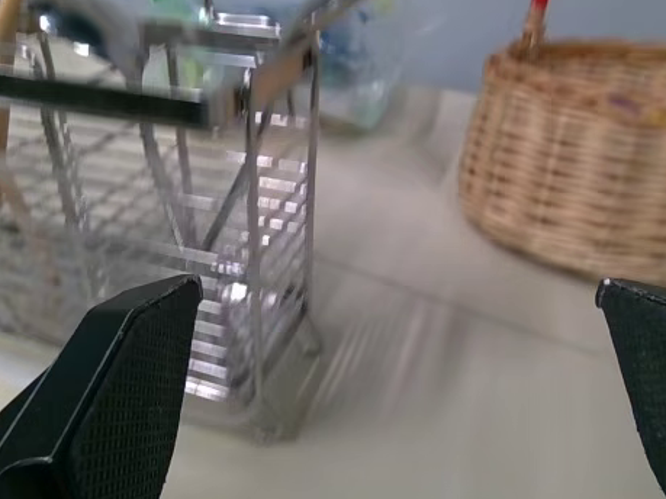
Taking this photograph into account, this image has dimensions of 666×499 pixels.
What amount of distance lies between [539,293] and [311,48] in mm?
211

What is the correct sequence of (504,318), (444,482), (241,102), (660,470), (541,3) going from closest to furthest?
1. (660,470)
2. (241,102)
3. (444,482)
4. (504,318)
5. (541,3)

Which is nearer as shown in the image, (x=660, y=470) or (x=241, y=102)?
(x=660, y=470)

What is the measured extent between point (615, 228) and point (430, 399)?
142mm

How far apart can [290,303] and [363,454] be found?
0.07 m

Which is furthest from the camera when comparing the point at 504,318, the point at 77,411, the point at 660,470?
the point at 504,318

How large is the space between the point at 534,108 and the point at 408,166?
176 millimetres

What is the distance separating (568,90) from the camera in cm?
30.7

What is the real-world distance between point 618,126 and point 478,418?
157mm

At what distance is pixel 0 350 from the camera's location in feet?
0.80

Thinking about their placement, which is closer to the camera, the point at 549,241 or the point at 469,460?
the point at 469,460

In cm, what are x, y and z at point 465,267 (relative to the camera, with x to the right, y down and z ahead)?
(8.0, 1.1, 35.2)

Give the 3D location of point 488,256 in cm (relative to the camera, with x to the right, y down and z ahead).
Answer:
(9.8, 0.4, 36.5)

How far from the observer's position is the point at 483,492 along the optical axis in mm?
213

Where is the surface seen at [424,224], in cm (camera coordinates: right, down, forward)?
(6.3, -1.7, 39.8)

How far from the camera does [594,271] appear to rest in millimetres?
321

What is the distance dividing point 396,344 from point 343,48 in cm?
31.8

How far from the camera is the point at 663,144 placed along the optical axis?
0.935ft

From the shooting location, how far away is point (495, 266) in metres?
0.35

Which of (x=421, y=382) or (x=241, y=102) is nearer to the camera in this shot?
(x=241, y=102)

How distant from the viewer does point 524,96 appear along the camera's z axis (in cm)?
31.5

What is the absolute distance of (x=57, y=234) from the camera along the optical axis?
0.20 m

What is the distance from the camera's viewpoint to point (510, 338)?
0.30 meters
